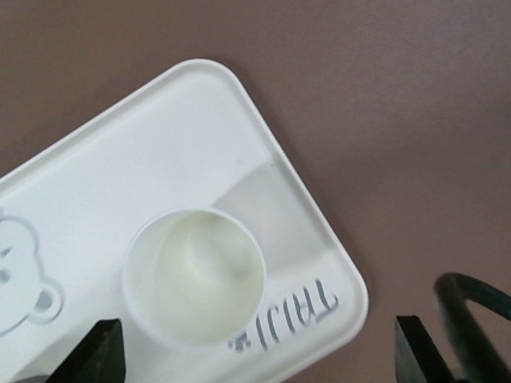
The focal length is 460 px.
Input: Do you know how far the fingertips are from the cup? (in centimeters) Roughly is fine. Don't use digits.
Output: seventeen centimetres
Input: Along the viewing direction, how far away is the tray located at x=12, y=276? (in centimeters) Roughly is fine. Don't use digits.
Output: thirty-three centimetres
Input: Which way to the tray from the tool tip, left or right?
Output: left
